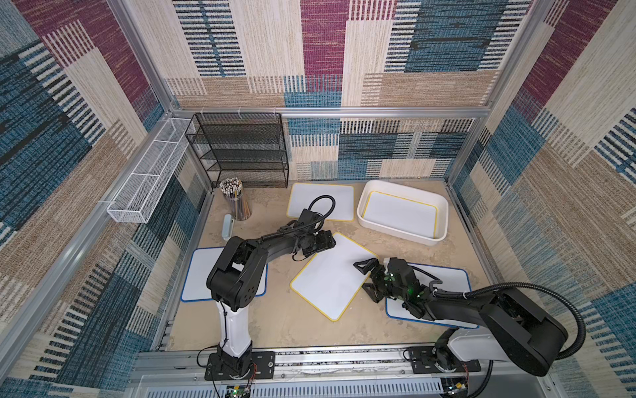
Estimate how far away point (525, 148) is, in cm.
80.9
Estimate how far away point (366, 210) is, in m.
1.114
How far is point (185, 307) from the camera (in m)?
0.877
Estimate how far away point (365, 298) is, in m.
0.876
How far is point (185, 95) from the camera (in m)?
0.919
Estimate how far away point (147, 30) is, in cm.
76.1
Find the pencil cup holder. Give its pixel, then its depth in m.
(231, 188), 0.959 m
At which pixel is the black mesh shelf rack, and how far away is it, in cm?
(249, 147), 111.5 cm
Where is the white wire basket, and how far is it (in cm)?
(135, 202), 71.5 cm
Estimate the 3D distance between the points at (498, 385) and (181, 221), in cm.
120.6
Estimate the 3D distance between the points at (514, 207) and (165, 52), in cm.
126.7
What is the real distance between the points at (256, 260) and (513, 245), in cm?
87.9
